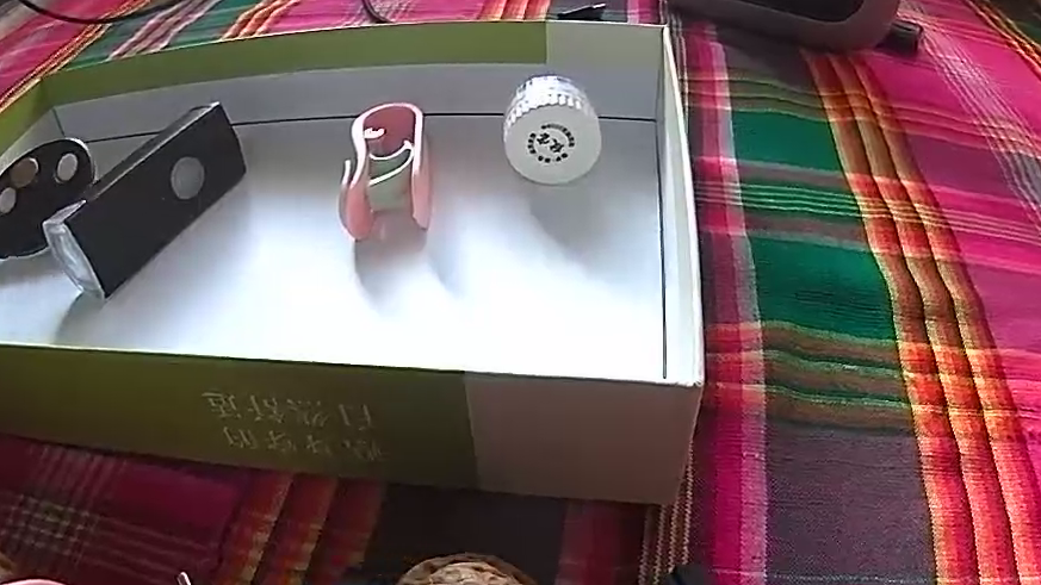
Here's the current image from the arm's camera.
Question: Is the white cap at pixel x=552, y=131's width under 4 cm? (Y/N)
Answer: Y

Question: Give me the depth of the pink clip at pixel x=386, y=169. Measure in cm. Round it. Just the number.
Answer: 19

